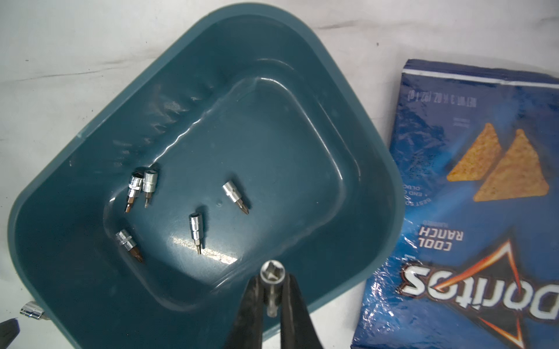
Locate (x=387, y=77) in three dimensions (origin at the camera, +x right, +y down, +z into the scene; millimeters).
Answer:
(94, -74, 160)

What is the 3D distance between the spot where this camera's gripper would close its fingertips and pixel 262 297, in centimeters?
1.8

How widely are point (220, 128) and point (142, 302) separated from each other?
0.170 m

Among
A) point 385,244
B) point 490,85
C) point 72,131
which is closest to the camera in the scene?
point 385,244

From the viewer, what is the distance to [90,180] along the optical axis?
0.156 meters

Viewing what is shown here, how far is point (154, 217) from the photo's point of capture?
0.191 meters

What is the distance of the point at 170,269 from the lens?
0.197 m

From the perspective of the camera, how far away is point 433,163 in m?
0.149

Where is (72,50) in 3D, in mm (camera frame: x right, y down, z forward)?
(-183, -106, 178)

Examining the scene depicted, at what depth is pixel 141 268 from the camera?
0.196 m

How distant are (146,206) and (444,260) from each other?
263 millimetres

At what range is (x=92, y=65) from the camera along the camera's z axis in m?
0.178

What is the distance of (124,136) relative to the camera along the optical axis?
0.452 feet

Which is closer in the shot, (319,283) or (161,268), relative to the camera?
(319,283)

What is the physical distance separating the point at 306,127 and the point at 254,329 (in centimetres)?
14.1

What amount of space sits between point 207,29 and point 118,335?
0.220 metres

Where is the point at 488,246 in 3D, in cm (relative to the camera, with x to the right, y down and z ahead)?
(16.8, 5.2, 15.3)

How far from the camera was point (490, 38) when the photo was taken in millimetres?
151

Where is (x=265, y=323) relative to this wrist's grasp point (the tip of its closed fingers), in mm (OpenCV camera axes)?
(-5, 41, 34)

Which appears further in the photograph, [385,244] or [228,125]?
[228,125]

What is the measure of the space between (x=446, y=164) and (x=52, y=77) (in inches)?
13.70

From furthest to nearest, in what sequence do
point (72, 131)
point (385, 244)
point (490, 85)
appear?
point (72, 131)
point (490, 85)
point (385, 244)

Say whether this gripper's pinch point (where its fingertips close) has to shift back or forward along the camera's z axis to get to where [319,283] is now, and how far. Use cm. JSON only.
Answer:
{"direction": "forward", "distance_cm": 3.6}

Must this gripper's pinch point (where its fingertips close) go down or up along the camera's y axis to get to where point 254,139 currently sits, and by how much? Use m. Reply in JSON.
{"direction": "up", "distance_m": 0.080}

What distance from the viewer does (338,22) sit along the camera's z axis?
0.517 ft

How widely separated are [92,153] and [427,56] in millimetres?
257

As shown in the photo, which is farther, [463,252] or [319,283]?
[463,252]
